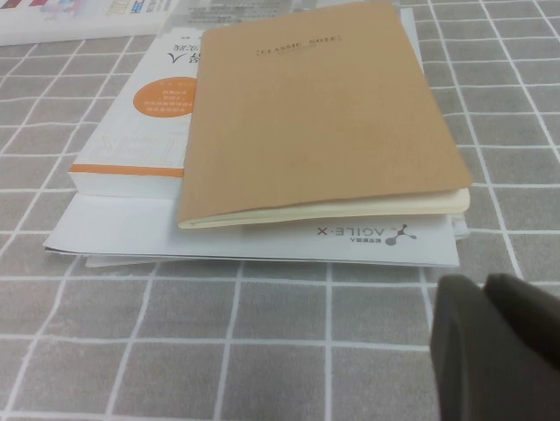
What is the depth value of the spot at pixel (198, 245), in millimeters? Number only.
289

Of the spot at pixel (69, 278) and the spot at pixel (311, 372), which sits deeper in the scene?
spot at pixel (69, 278)

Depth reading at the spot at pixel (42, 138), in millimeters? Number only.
416

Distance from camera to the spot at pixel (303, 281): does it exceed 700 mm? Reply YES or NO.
NO

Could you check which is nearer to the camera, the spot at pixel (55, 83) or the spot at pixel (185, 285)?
spot at pixel (185, 285)

